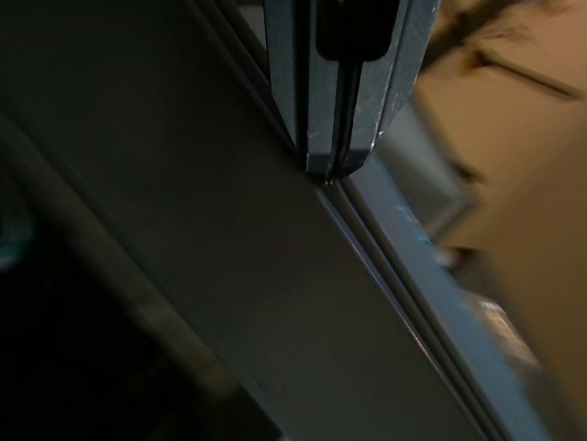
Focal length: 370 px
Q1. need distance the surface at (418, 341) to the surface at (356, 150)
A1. It's about 7.0 centimetres.

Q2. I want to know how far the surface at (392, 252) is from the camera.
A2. The depth is 10.2 centimetres.

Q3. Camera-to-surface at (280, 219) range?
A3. 10.2 centimetres, roughly.

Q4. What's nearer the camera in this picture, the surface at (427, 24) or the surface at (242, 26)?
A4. It looks like the surface at (427, 24) is nearer.

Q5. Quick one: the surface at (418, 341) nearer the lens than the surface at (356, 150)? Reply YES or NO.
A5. NO

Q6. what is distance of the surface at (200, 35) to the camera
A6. It's roughly 9.1 centimetres from the lens.

